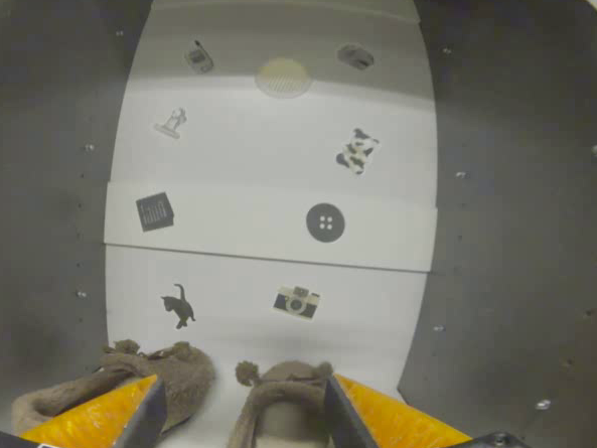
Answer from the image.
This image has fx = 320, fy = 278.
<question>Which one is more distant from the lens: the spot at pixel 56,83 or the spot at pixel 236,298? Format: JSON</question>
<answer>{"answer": "spot at pixel 236,298"}</answer>
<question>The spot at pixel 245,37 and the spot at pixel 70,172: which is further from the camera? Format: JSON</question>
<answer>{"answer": "spot at pixel 245,37"}</answer>
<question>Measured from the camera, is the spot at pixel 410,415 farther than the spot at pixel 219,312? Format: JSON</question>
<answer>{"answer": false}</answer>
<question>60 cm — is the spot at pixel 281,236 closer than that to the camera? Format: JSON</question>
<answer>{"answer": true}</answer>
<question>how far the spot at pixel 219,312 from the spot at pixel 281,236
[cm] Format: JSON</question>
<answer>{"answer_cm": 10.3}</answer>
